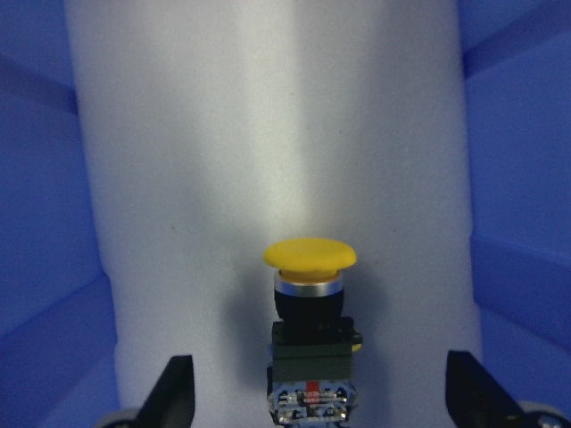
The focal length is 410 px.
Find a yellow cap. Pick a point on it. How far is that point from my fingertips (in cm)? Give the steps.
Where the fingertips would meet: pixel (317, 363), depth ≈ 16.0 cm
Yellow cap: pixel (304, 259), depth ≈ 16.9 cm
Forward = object depth − fingertip depth = 16.9 − 16.0 = 0.9 cm
Right of the fingertips ≈ -0.5 cm
Down from the fingertips ≈ -3.9 cm
Total distance = √(forward² + right² + down²) = √(0.9² + (-0.5)² + (-3.9)²) = 4.0 cm
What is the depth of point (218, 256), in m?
0.193
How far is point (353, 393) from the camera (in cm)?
17.1
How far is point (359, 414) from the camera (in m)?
0.202
